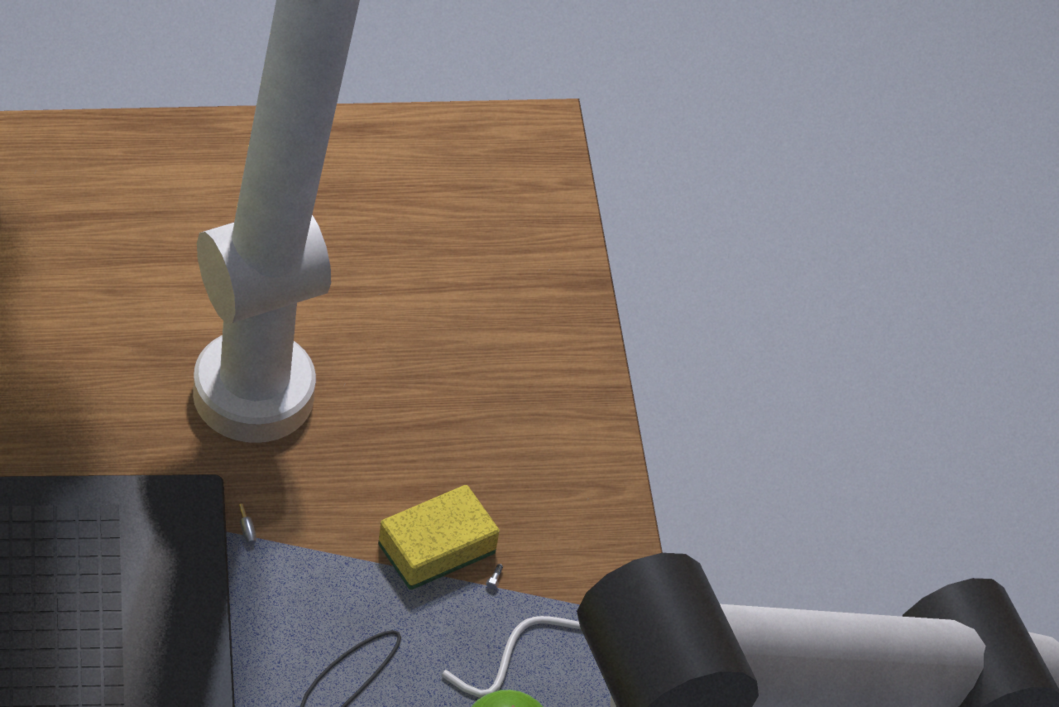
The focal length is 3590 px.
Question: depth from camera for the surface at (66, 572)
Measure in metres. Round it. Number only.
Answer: 3.1

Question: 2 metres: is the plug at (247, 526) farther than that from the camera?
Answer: yes

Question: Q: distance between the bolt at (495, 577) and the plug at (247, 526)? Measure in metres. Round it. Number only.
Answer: 0.2

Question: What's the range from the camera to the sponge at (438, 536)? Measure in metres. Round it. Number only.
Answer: 3.1

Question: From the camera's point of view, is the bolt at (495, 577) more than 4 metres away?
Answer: no

